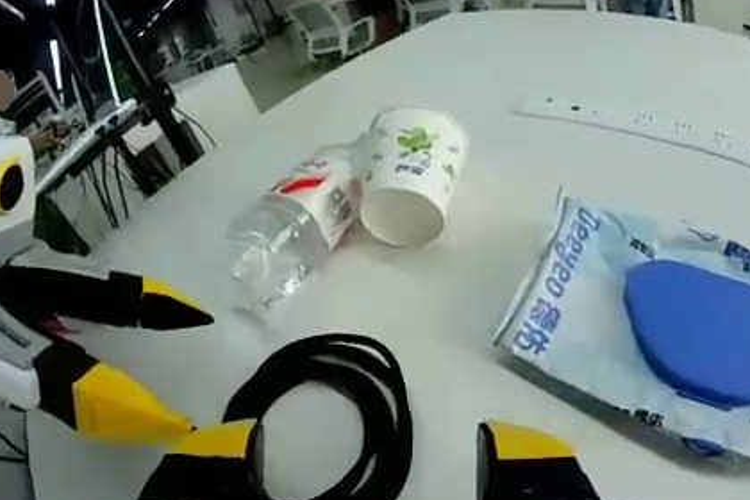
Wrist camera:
(1) Does the bottle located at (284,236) have a width above 4 in? Reply YES or NO.
Solution: NO.
(2) To end up at the bottle, should the paper cup be nudged left or right?
Solution: Left.
(3) As seen in the frame, should the paper cup be carried up or down to reach the bottle?
Solution: Down.
(4) Is the width of the paper cup over 1.3 in? Reply YES or NO.
Solution: YES.
